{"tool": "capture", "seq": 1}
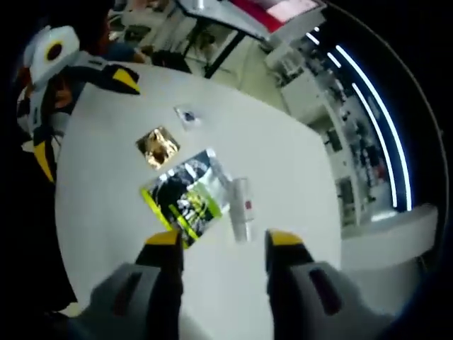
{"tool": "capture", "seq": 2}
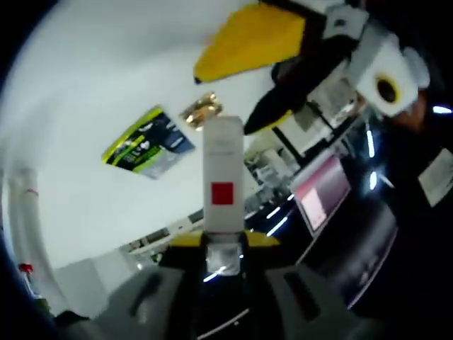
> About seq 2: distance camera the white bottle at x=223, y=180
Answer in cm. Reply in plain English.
Around 9.9 cm.
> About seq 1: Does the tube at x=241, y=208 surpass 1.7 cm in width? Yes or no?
Yes.
